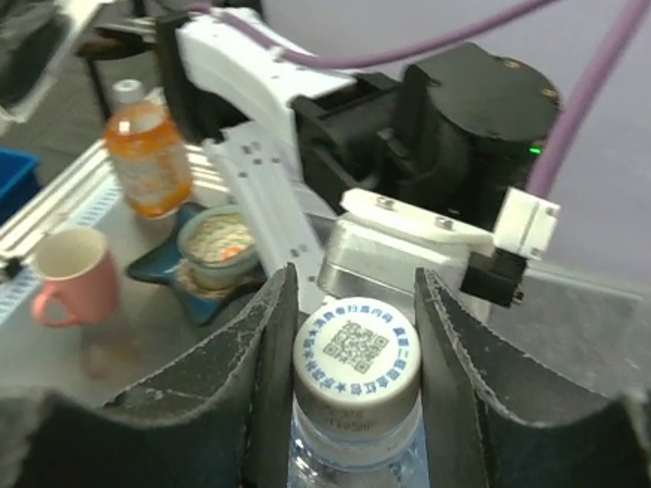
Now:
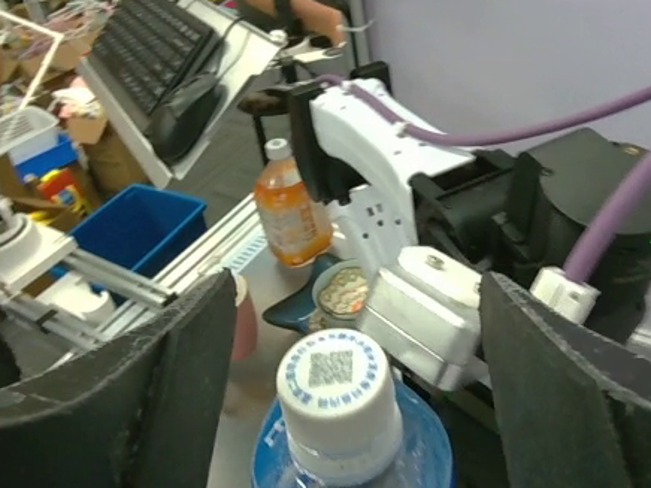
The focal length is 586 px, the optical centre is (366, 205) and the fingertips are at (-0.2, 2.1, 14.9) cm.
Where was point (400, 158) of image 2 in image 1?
[279, 83]
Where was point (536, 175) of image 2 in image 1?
[424, 87]
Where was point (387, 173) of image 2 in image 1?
[265, 100]
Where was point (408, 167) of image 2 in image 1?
[287, 91]
